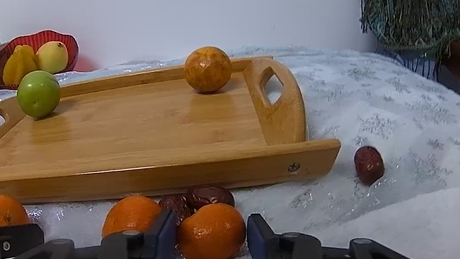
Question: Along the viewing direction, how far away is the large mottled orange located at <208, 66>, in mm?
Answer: Somewhere near 337 millimeters.

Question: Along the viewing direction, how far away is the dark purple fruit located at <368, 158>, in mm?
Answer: Somewhere near 202 millimeters.

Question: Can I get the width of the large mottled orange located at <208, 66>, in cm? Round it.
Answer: I'd say 5 centimeters.

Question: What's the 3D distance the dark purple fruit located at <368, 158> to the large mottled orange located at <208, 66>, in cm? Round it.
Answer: About 20 centimeters apart.

